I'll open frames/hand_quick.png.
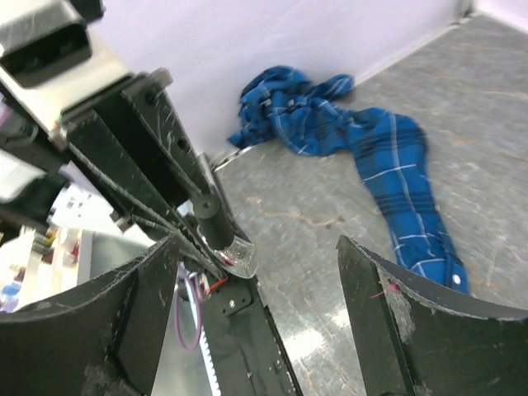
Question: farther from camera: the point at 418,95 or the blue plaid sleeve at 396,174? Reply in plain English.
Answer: The point at 418,95.

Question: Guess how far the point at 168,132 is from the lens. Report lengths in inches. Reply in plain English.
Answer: Somewhere near 7.7 in.

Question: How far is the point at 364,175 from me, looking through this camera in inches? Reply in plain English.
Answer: 22.6 in or so.

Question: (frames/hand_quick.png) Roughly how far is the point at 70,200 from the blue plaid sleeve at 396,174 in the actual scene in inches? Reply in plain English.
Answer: roughly 20.4 in

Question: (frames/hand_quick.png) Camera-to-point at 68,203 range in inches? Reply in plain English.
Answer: Estimated at 19.0 in.

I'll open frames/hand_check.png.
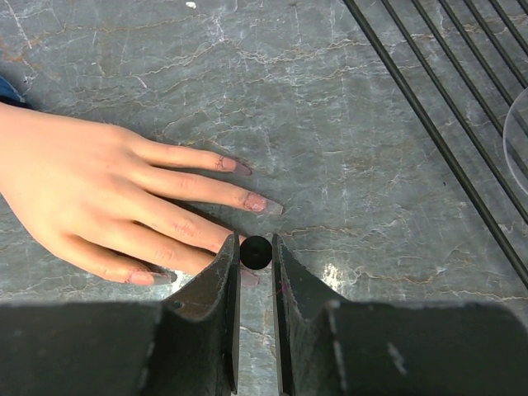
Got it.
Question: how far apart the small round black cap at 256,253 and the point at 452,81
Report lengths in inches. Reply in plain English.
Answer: Estimated: 6.7 in.

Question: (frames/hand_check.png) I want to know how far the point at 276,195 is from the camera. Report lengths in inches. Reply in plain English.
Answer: About 8.0 in.

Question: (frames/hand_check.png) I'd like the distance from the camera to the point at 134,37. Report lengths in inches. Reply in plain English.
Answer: It's 9.0 in away.

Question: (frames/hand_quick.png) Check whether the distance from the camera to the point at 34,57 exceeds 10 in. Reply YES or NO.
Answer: NO

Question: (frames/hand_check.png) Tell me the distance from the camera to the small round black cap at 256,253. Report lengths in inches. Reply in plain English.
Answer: It's about 5.3 in away.

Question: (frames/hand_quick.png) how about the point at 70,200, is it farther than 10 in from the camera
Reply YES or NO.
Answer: YES

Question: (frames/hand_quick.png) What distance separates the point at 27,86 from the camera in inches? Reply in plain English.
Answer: Close to 6.6 in.

